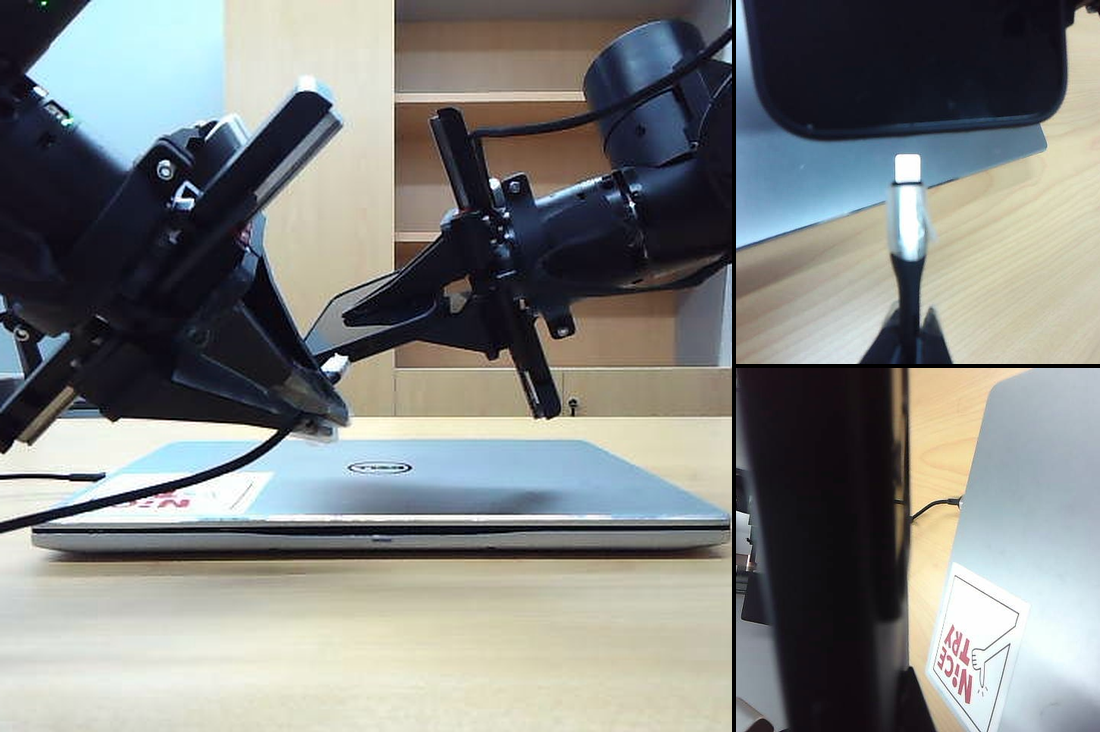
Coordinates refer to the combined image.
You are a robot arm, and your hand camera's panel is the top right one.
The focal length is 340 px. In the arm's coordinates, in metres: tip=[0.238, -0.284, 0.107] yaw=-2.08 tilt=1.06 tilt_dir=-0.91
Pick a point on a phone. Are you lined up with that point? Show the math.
Phone: at (910, 60)
Where the gripper would land, going straight down: (823, 325)
Offset right in the picture ≈ -0.024 m (as if seen from straight overhead; perspective puts the point's pixel right of the landing spot)
Offset up in the picture ≈ 0.053 m
Picture right, in the arm's axes = (cos(yaw), sin(yaw)) = (cos(-2.08), sin(-2.08)) = (-0.487, -0.873)
Picture up, in the arm's axes = (-sin(yaw), cos(yaw)) = (0.873, -0.487)
Move = offset right × picture right + offset up × picture up = -0.024 × (-0.487, -0.873) + 0.053 × (0.873, -0.487) = (0.058, -0.005) m
Target = tip + move = (0.238, -0.284) + (0.058, -0.005) = (0.296, -0.289) m
Distance to move = √(0.058² + (-0.005)²) = 0.058 m
Lined up (within 0.02 m)? 0.058 ≥ 0.02, so no
